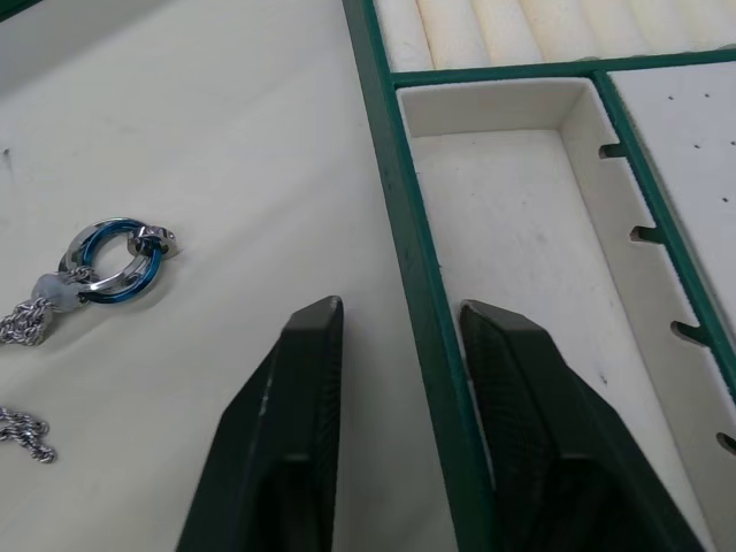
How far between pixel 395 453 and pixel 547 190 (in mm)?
77

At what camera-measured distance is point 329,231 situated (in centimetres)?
11.6

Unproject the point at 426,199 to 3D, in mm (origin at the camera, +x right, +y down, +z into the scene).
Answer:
(15, -20, 115)

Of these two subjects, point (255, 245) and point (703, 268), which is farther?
point (255, 245)

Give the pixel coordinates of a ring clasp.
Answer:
(110, 259)

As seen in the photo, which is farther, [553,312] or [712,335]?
[553,312]

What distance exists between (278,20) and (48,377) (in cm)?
12.2

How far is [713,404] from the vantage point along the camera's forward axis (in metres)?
0.086

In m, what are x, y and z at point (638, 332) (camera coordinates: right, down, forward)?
(0.064, 0.013, 0.103)

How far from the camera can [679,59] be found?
0.116 m

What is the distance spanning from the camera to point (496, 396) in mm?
76

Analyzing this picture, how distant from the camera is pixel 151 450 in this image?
9.6 centimetres

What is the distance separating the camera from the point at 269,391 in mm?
68

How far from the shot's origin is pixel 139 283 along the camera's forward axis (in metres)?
0.106

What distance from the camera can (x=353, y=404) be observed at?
99 millimetres

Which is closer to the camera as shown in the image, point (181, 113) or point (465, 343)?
point (465, 343)

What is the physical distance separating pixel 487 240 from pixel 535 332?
1.56 inches

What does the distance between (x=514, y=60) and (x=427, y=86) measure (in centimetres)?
2.8
